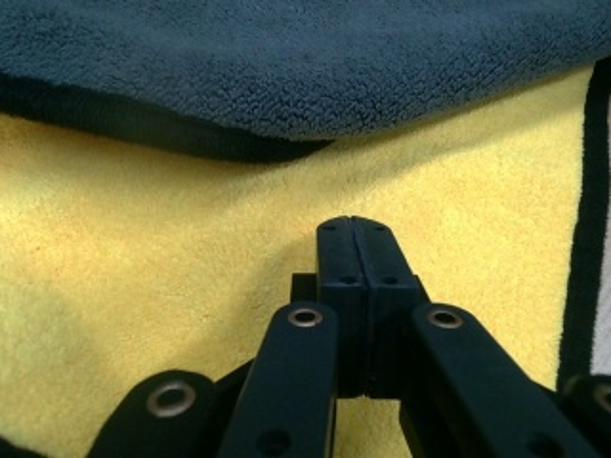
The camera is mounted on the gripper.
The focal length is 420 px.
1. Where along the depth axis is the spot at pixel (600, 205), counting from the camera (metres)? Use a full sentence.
The spot at pixel (600, 205) has a depth from the camera of 0.158 metres.
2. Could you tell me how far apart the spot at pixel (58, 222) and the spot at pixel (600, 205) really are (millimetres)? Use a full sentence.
A straight line from the spot at pixel (58, 222) to the spot at pixel (600, 205) would be 190 millimetres long.
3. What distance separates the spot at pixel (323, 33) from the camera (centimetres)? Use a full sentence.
The camera sees the spot at pixel (323, 33) at a depth of 16.0 centimetres.
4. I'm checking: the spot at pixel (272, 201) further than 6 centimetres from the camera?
Yep
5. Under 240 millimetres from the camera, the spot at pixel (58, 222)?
Yep
